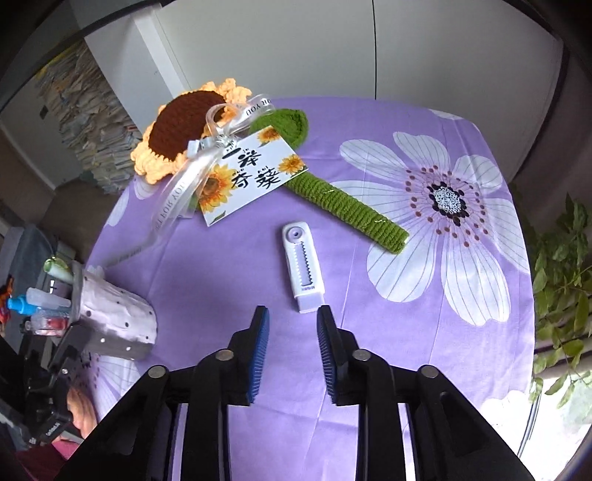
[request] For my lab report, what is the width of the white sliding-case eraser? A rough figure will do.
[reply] about 24 mm
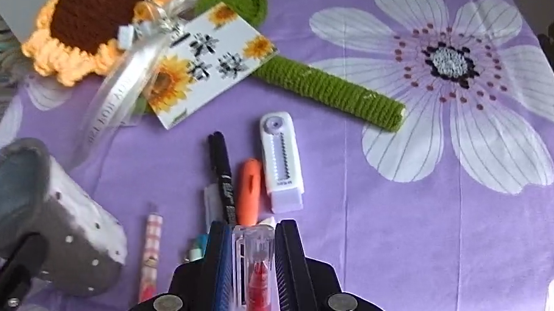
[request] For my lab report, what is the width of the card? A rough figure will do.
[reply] about 105 mm
